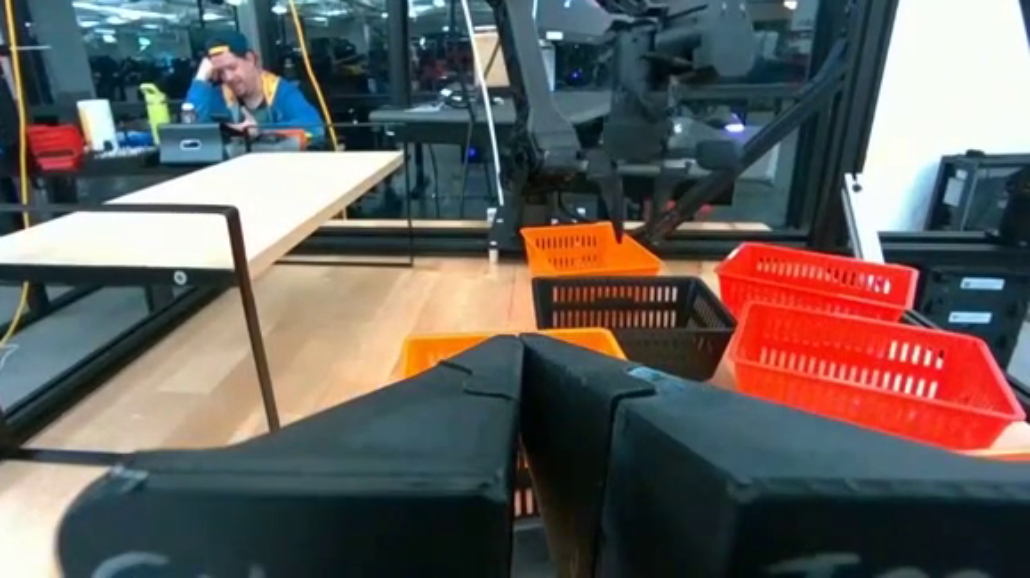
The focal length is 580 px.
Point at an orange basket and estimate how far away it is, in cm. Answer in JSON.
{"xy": [573, 249], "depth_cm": 70.6}
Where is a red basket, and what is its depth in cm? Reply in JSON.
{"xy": [810, 272], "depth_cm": 57.1}
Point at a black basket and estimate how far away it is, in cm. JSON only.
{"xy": [664, 313], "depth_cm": 53.7}
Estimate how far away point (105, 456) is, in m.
0.405
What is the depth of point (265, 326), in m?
0.605
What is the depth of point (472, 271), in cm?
74.9
